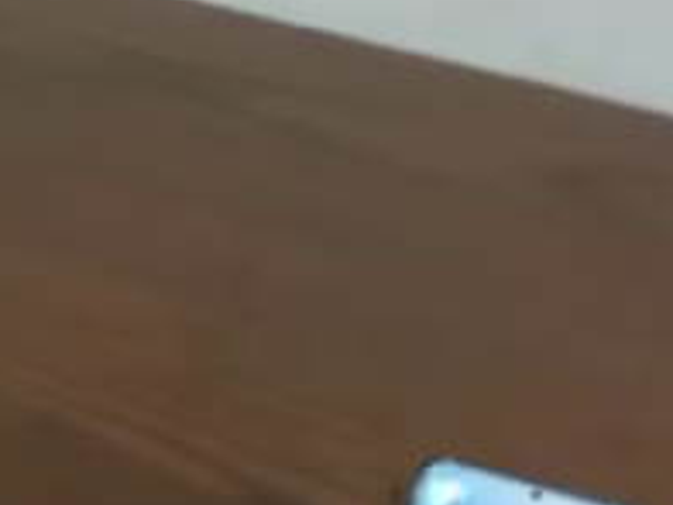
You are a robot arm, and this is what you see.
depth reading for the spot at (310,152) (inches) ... 21.1
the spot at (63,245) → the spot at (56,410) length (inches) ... 3.8
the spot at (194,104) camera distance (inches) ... 22.1
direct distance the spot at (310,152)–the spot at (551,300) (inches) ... 5.6
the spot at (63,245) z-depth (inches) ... 17.8
